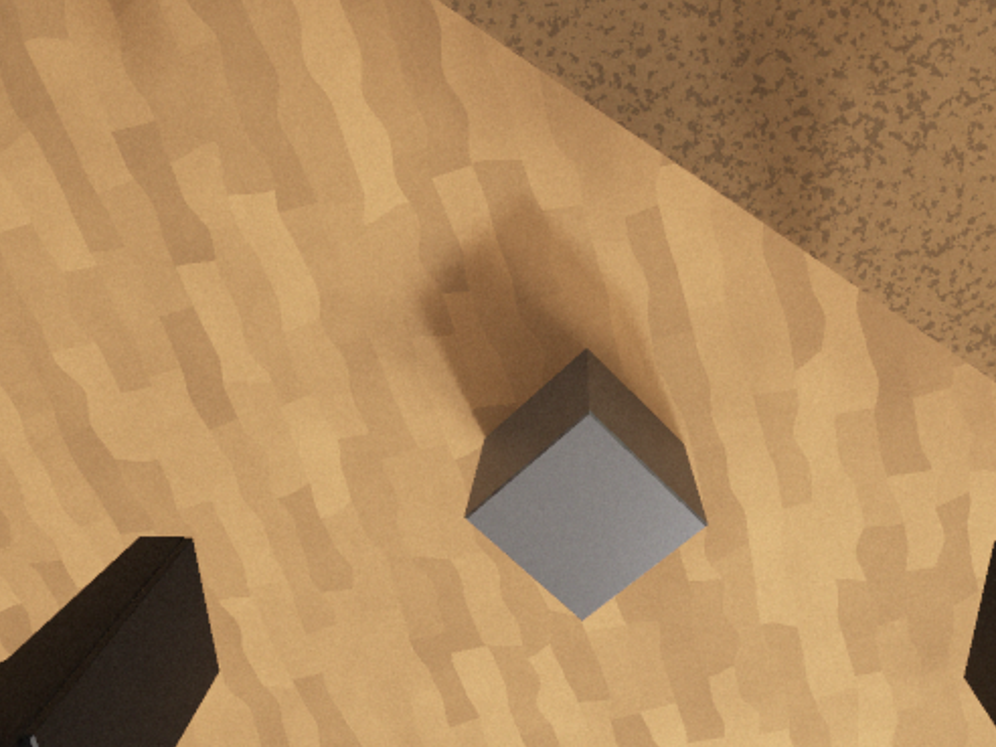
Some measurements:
[INFO] wrist image vertical delta from the gripper's centerline to the box at x=954, y=53 (cm): up 6.4
[INFO] Euclidean distance to the block at x=586, y=486 from fingertips (cm): 3.9
[INFO] fingertip-to-surface at x=932, y=23 displacement (cm): right 5.0 / up 6.9 / forward 4.2
[INFO] the surface at x=270, y=209 vertical offset from gripper line, gripper frame (cm): up 3.6
[INFO] jaw tips to the box at x=954, y=53 forward along the gripper's pointing direction (cm): 4.2
[INFO] TCP lateral offset to the box at x=954, y=53 (cm): right 5.4
[INFO] sideways move to the surface at x=270, y=209 (cm): left 6.3
